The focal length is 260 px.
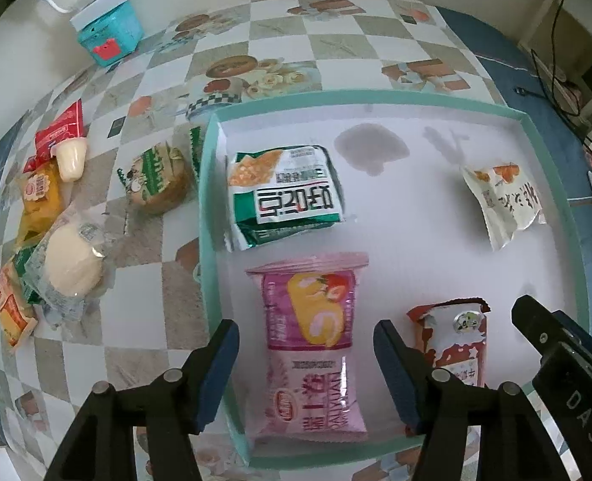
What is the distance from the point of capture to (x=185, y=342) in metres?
0.150

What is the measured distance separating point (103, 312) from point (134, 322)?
0.035 m

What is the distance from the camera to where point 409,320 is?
5.69 inches

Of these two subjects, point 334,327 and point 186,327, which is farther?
point 186,327

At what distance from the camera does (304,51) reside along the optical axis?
21.4 cm

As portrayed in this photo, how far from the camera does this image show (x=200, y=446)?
129 mm

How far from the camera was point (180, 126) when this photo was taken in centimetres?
19.5

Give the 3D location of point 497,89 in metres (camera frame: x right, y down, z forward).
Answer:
(0.234, -0.186, 0.199)

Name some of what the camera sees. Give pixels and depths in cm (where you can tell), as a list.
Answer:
- yellow pack (41, 198)
- round green-wrapped bun (157, 179): 15.8 cm
- clear-wrapped bun (73, 263)
- white power strip (108, 4)
- pink roll-cake pack (312, 344): 11.0 cm
- red-and-white pack (458, 340): 11.5 cm

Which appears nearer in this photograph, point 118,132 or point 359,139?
point 359,139

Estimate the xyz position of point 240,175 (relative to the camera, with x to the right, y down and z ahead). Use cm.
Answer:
(-3.2, -3.8, 14.5)

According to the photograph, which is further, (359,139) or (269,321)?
(359,139)

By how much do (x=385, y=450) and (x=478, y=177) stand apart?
0.189m

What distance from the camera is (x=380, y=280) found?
15.2 cm

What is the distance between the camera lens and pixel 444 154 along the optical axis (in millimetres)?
174

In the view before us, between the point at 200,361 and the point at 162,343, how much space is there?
9.7 cm

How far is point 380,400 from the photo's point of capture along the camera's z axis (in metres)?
0.132

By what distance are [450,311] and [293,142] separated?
15.1 cm
